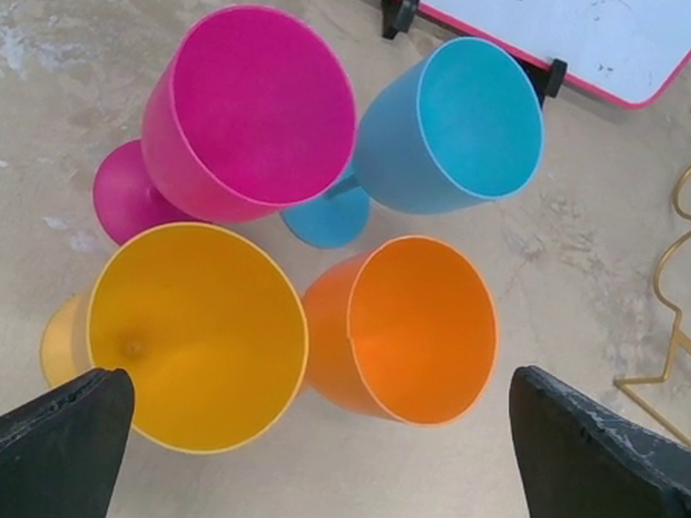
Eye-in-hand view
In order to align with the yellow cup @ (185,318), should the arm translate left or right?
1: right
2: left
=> 2
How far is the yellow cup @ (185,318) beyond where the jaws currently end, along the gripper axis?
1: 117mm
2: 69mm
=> 1
